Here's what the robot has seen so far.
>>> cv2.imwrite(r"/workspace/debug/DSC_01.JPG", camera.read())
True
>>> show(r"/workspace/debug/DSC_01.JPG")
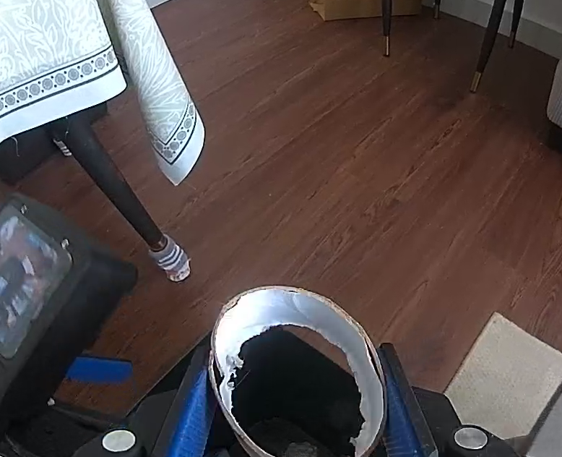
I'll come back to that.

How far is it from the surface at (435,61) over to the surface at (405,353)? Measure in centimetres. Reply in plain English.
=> About 93.3 cm apart.
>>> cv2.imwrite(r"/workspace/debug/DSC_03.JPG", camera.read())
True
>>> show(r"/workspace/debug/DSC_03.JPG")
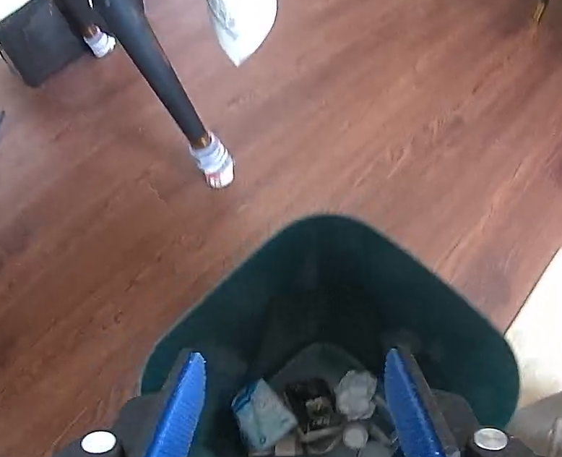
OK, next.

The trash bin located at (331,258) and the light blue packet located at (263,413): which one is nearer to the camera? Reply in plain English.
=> Should be the trash bin.
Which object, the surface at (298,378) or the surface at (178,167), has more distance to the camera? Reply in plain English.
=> The surface at (178,167), it's more distant.
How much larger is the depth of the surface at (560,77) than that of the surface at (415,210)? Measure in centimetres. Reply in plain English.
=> The gap is 15.1 cm.
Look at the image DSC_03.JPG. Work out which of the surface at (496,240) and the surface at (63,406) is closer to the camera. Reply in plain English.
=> the surface at (63,406)
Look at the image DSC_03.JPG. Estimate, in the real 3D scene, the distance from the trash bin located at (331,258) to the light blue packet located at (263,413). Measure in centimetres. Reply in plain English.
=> approx 20.9 cm
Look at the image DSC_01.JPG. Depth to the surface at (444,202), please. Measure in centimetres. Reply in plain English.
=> I'd say 85.8 cm.
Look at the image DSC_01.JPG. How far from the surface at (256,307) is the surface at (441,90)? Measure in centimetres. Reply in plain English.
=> Close to 115.3 cm.
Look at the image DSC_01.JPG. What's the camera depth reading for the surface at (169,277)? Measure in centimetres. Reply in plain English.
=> Depth: 78.1 cm.
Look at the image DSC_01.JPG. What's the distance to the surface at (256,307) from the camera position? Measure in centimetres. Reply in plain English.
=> About 12.9 cm.
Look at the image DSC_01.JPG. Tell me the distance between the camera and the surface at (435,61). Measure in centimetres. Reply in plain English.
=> Depth: 121.7 cm.
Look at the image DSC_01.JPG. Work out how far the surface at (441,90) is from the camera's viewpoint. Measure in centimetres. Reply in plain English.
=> Maybe 111.6 cm.
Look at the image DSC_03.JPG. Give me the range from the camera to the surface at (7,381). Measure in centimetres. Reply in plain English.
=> Estimated at 56.1 cm.
